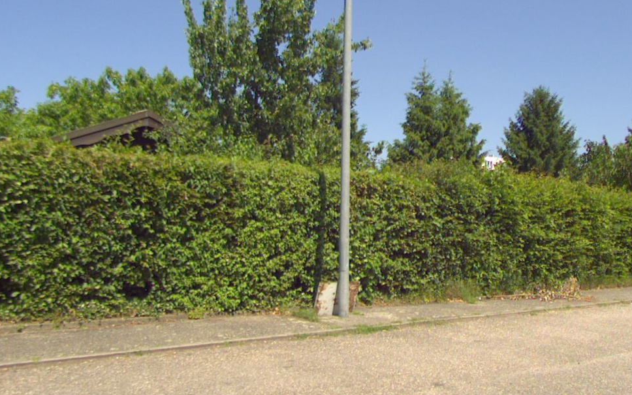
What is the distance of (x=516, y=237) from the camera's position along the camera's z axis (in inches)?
521

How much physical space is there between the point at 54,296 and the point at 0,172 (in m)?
1.53

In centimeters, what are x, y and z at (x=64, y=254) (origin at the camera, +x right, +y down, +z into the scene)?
(-304, 66, 795)

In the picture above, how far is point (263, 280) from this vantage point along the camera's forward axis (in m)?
9.63

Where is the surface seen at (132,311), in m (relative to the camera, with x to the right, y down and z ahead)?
(-2.36, 1.42, 8.40)

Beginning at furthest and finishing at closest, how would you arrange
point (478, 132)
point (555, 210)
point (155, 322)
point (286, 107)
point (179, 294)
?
point (478, 132), point (555, 210), point (286, 107), point (179, 294), point (155, 322)

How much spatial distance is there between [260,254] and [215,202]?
98cm

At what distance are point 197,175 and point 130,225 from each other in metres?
1.10

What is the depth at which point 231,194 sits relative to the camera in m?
9.20

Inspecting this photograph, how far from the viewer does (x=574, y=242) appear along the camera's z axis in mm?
14288

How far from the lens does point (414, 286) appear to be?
443 inches

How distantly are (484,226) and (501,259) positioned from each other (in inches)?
37.2

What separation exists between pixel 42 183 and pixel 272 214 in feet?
10.3

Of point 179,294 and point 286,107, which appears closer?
point 179,294

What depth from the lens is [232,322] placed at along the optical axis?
27.7 ft

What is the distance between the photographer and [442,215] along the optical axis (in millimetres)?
11888

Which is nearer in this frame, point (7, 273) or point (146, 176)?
point (7, 273)

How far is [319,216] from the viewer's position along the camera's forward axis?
32.9 ft

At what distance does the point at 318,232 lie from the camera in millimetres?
10054

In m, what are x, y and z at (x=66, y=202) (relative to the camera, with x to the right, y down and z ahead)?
(-2.97, 0.07, 7.87)

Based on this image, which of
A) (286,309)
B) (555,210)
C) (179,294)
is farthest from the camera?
(555,210)

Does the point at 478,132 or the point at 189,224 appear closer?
the point at 189,224

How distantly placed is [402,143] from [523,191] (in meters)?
25.5
